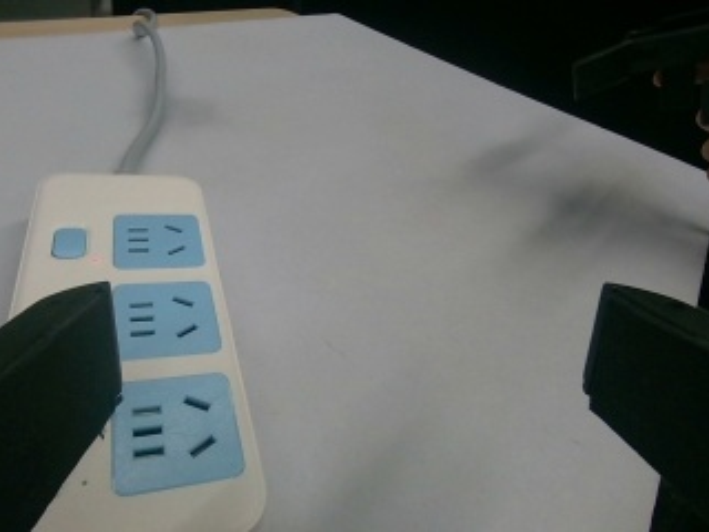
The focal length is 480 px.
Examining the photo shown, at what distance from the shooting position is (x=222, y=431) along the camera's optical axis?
0.448 feet

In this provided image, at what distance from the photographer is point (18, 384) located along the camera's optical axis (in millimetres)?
57

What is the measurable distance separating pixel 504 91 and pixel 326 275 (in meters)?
0.40

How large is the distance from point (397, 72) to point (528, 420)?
406 mm

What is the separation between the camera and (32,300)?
152mm

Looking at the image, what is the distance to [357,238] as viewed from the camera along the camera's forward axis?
0.904ft

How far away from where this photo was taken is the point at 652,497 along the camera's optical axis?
0.20 metres

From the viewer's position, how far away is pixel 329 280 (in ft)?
0.80

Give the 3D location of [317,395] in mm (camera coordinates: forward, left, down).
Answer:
(190, 15, 51)

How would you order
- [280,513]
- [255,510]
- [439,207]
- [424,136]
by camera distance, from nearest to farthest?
[255,510] → [280,513] → [439,207] → [424,136]

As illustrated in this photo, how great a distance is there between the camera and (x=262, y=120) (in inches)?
13.94

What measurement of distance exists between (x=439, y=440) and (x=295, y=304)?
0.279 ft

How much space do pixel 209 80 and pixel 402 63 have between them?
240 mm

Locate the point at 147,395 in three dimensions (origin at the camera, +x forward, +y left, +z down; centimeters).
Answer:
(13.8, 6.2, 3.9)

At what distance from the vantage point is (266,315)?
21.3cm

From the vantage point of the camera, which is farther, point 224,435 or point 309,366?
point 309,366

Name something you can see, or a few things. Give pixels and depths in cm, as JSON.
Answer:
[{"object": "strip", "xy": [160, 333], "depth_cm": 15.6}]

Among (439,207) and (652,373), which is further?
(439,207)
